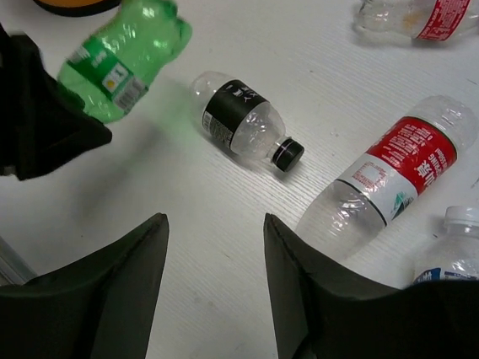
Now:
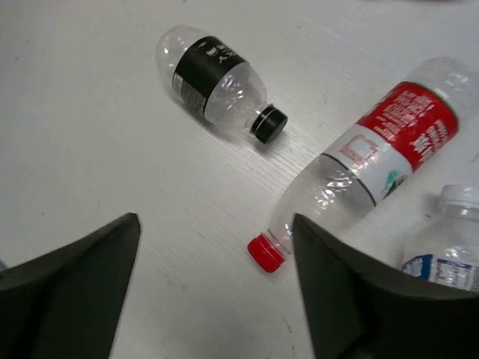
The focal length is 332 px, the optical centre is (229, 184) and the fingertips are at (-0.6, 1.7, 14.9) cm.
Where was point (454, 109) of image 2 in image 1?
[451, 139]
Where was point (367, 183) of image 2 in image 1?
[377, 204]
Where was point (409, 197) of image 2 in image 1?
[417, 219]
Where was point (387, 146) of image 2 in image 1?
[393, 171]
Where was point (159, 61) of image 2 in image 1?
[191, 102]
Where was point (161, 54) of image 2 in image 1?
[193, 95]
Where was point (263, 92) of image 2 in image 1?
[282, 127]
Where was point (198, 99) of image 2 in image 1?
[225, 133]
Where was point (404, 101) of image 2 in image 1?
[406, 133]
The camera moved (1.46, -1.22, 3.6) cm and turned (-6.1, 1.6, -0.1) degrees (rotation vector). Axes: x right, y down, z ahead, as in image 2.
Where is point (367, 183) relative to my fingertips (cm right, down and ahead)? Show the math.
In image 1: (377, 204)
Lens distortion: small
Corrected for the turn = (377, 204) rotated by (6.1, -1.6, 0.1) degrees = (366, 169)
Parallax in y = 169 − 183 = -14 px
Pixels from centre = 169 − 184 = -15 px
Depth = (focal length × move down − pixels from centre × move ahead) ÷ parallax = (332 × (-1.22) − (-15) × 3.6) ÷ (-14) = (-405.04 − (-54)) ÷ (-14) = -351.04 ÷ (-14) = 25.1 cm
Right of the camera = (x − centre x) × depth ÷ focal length = (367 − 229) × 25.1 ÷ 332 = 10.4 cm
Down from the camera = (y − centre y) × depth ÷ focal length = (183 − 184) × 25.1 ÷ 332 = -0.1 cm
From the fingertips = (right, down, depth) − fingertips = (10.4, -0.1, 25.1) − (-0.6, 1.7, 14.9) = (11.0, -1.8, 10.2) cm
Between the fingers? no
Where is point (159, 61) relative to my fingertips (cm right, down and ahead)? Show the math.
In image 1: (191, 102)
Lens distortion: small
Corrected for the turn = (191, 102) rotated by (6.1, -1.6, 0.1) degrees = (180, 63)
Parallax in x = 180 − 159 = 21 px
Pixels from centre = 180 − 229 = -49 px
Depth = (focal length × move right − pixels from centre × move ahead) ÷ parallax = (332 × 1.46 − (-49) × 3.6) ÷ 21 = (484.72 − (-176.4)) ÷ 21 = 661.12 ÷ 21 = 31.5 cm
Right of the camera = (x − centre x) × depth ÷ focal length = (159 − 229) × 31.5 ÷ 332 = -6.6 cm
Down from the camera = (y − centre y) × depth ÷ focal length = (61 − 184) × 31.5 ÷ 332 = -11.7 cm
From the fingertips = (right, down, depth) − fingertips = (-6.6, -11.7, 31.5) − (-0.6, 1.7, 14.9) = (-6.0, -13.4, 16.6) cm
Between the fingers? no
